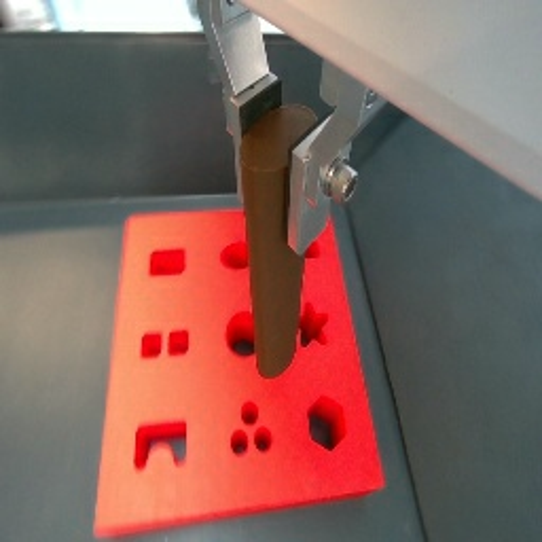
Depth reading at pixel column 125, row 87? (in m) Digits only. 0.366
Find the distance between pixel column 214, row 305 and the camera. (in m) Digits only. 0.327
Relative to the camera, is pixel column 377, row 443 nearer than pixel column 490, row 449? nope
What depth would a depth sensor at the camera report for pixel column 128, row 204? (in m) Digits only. 0.433
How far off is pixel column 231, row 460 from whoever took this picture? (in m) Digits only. 0.271
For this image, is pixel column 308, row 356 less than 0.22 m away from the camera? nope
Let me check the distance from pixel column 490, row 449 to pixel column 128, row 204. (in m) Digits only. 0.441
